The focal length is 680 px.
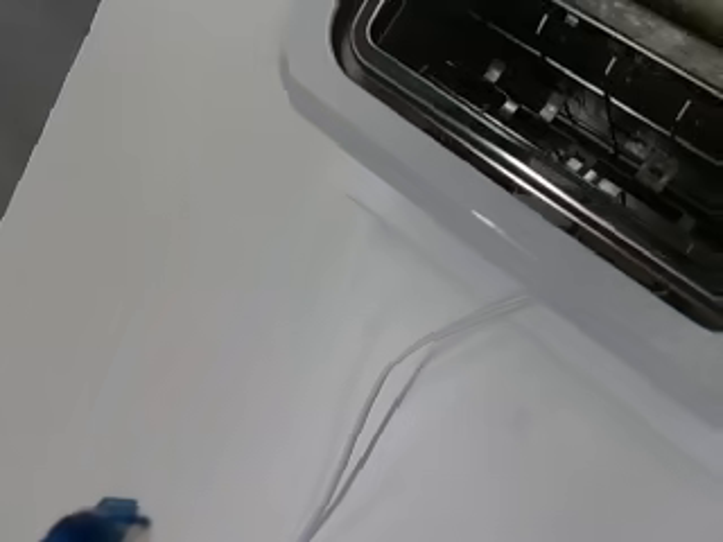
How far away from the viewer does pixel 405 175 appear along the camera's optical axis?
23.0 cm

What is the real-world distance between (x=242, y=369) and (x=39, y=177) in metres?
0.253

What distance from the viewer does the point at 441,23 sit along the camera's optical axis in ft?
0.792

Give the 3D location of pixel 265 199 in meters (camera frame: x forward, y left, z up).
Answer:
(0.503, 0.073, 0.052)

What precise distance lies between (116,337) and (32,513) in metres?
0.172

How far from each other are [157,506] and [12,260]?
247mm

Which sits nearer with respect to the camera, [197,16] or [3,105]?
[197,16]

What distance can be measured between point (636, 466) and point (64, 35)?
1.395 m

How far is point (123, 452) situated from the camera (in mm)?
544

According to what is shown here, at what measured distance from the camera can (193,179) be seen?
0.527 m

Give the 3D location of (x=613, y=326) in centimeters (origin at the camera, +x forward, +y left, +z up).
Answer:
(20.2, -7.3, -1.6)

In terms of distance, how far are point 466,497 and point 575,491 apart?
0.067 m

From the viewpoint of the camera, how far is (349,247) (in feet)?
1.564

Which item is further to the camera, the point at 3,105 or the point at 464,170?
the point at 3,105

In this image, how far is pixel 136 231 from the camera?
546 mm

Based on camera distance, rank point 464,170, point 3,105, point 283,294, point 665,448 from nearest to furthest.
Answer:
point 464,170
point 665,448
point 283,294
point 3,105

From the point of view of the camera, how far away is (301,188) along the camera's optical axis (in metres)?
0.492

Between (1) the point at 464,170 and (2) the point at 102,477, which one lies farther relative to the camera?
(2) the point at 102,477

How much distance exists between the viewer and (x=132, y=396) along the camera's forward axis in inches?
21.35

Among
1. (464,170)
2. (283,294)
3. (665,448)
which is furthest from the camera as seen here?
(283,294)

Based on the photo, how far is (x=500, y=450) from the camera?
1.425ft

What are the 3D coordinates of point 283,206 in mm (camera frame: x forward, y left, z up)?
(497, 59, 47)

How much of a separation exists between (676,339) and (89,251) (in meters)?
0.485
